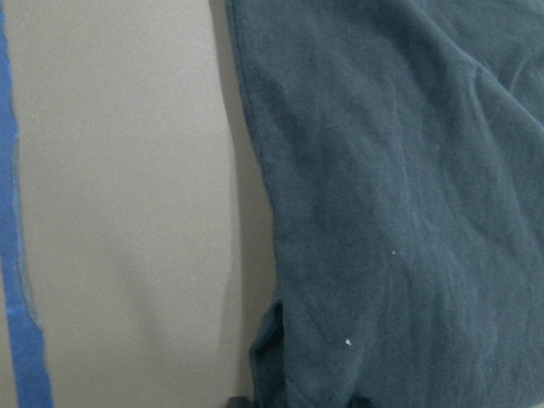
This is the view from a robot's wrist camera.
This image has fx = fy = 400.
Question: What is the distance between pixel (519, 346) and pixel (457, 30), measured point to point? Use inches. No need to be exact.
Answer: around 7 inches

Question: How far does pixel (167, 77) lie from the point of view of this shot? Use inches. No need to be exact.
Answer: around 6 inches

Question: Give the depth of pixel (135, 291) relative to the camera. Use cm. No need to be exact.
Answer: around 15 centimeters

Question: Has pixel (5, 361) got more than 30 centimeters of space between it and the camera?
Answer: no

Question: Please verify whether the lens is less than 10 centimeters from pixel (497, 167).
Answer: no

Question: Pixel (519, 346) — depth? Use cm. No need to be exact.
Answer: around 20 centimeters

